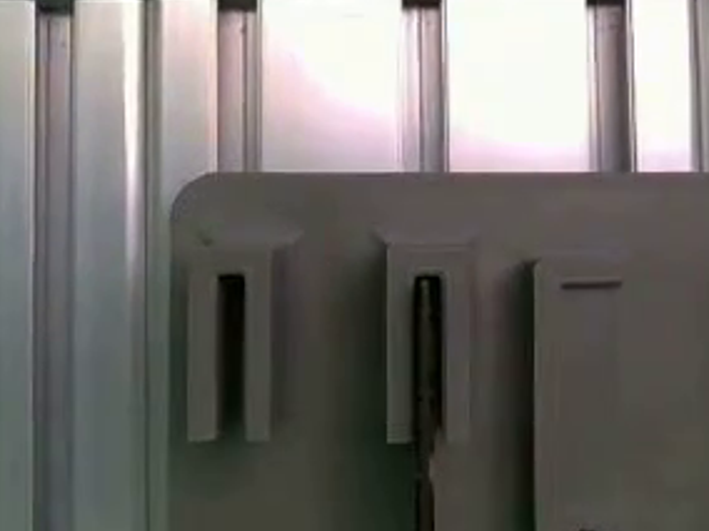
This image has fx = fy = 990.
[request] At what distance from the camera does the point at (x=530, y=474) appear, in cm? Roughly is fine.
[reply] approx. 21 centimetres
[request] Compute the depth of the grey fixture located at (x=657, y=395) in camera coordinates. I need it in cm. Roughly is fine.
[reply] approx. 20 centimetres
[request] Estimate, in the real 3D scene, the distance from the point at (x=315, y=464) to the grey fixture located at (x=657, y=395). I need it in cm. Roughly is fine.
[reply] approx. 7 centimetres
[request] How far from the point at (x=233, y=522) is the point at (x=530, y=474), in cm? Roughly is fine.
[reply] approx. 6 centimetres
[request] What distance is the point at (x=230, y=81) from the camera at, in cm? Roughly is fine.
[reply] approx. 21 centimetres
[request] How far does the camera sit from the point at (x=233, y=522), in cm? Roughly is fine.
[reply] approx. 21 centimetres
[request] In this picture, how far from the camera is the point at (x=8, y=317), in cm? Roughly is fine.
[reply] approx. 21 centimetres
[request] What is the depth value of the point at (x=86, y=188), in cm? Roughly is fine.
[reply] approx. 21 centimetres
